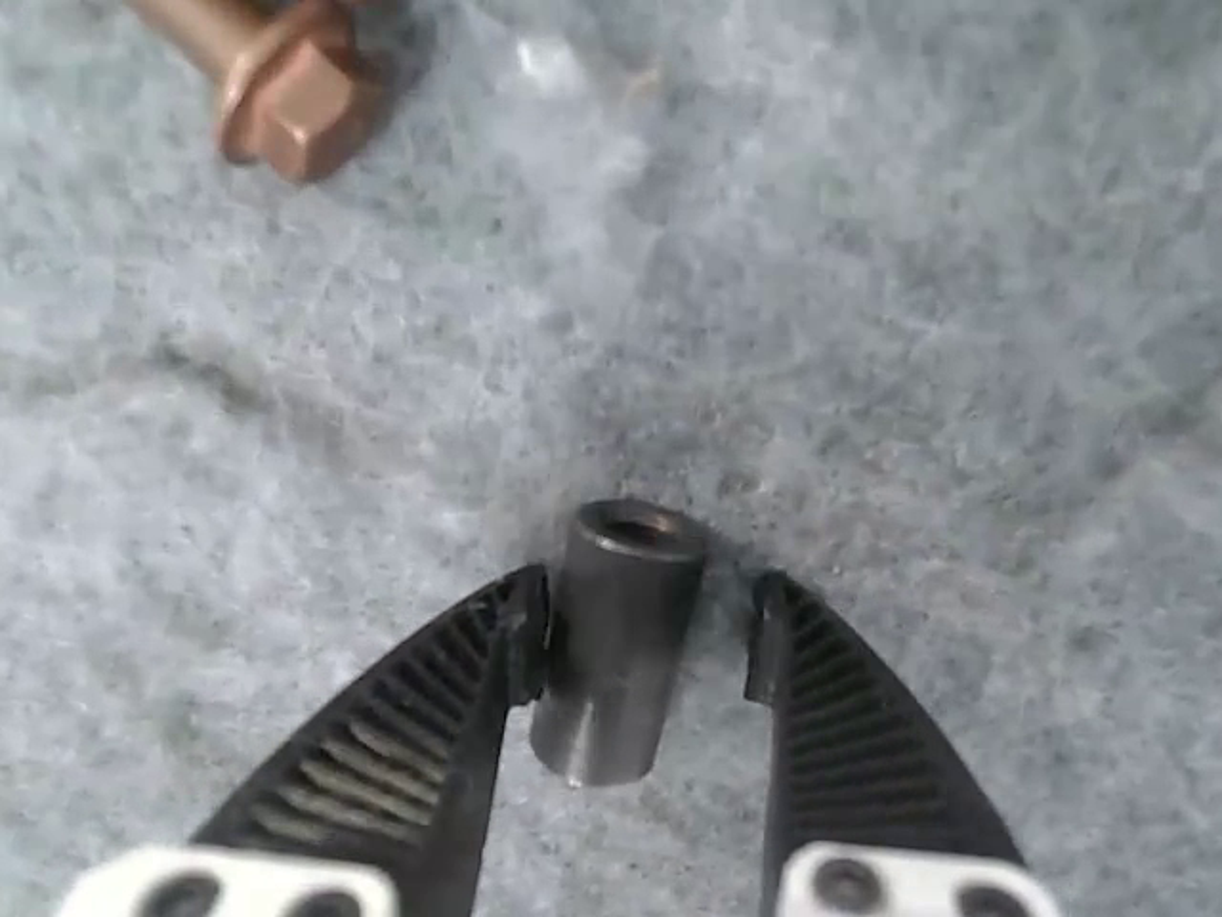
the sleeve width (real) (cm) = 1.8
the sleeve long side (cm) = 3.8
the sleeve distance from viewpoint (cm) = 11.0
